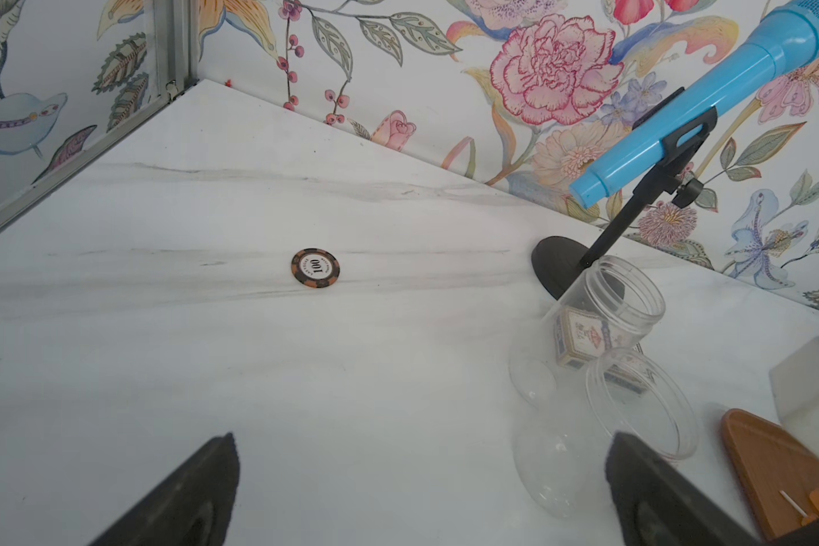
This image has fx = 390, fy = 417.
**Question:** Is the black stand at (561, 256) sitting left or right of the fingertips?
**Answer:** Right.

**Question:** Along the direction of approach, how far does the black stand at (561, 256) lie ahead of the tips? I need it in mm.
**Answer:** 329 mm.

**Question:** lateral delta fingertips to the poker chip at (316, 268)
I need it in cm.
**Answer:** Left: 9.1 cm.

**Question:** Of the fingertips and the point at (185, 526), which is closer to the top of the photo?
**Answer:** The fingertips.

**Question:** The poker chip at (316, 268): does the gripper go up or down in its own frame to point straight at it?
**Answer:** Down.

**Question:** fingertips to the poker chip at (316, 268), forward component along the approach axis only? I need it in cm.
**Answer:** 21.8 cm.

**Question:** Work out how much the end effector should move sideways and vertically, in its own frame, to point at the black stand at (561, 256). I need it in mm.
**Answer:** Right: 159 mm / down: 130 mm.

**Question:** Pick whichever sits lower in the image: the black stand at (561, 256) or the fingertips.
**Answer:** The fingertips.

